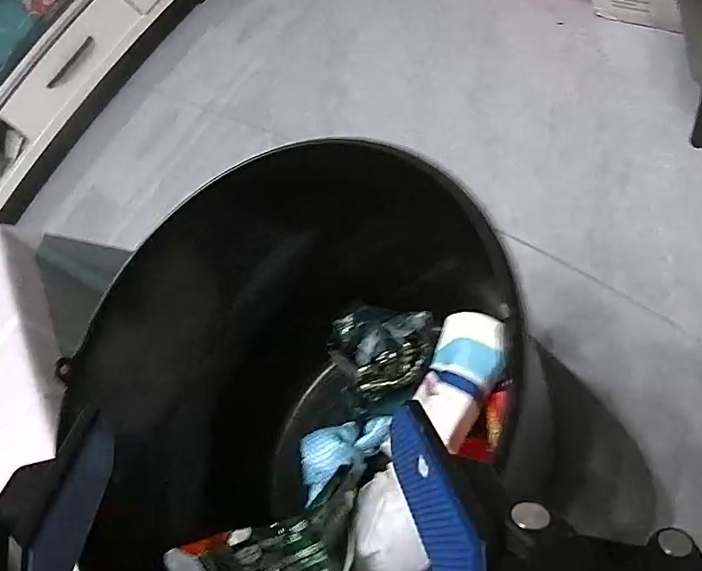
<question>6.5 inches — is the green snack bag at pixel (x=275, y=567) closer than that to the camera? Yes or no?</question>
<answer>No</answer>
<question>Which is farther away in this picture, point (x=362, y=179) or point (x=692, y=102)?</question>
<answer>point (x=692, y=102)</answer>
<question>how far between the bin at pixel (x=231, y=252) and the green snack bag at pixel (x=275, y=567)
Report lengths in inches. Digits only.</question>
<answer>6.4</answer>
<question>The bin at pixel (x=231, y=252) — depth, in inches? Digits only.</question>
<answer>11.1</answer>
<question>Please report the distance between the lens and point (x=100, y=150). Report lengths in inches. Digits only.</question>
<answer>59.6</answer>
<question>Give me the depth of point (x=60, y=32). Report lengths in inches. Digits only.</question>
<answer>57.2</answer>
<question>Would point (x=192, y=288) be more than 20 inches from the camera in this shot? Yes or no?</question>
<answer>No</answer>
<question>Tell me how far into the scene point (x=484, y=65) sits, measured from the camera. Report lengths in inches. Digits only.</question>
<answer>33.0</answer>
